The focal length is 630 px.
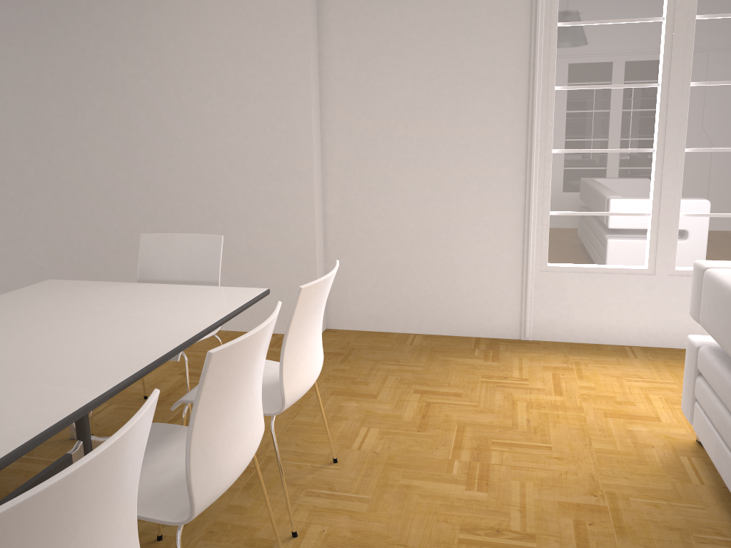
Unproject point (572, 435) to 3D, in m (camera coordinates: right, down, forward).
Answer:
(0.99, 0.84, 3.03)

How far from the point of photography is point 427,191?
4.38m

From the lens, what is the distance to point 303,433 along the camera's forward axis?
3092 mm

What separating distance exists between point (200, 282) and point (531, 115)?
2357mm

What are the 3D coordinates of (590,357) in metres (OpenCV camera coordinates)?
(1.44, 0.62, 4.06)

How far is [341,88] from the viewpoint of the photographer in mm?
4377

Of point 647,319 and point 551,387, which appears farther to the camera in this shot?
point 647,319

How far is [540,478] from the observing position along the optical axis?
8.72 ft

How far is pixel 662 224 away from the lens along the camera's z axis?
4.07 m

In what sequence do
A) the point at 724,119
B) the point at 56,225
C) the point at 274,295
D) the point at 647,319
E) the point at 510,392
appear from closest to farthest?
the point at 510,392 → the point at 724,119 → the point at 647,319 → the point at 274,295 → the point at 56,225

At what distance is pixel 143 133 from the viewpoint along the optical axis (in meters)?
4.59

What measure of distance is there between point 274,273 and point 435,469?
2220 mm

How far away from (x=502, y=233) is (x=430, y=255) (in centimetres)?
52

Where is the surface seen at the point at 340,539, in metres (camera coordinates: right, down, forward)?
(-0.09, 1.00, 2.28)

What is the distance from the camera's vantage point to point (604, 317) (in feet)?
14.0

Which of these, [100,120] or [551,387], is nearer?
[551,387]

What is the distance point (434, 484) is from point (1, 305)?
2.02 m

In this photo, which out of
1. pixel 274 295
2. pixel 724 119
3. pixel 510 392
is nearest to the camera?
pixel 510 392

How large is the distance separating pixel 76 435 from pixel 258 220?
219cm

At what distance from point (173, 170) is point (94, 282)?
63.8 inches

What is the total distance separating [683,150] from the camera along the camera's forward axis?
397 cm

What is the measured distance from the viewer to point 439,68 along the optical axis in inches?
166

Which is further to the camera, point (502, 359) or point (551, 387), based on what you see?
point (502, 359)
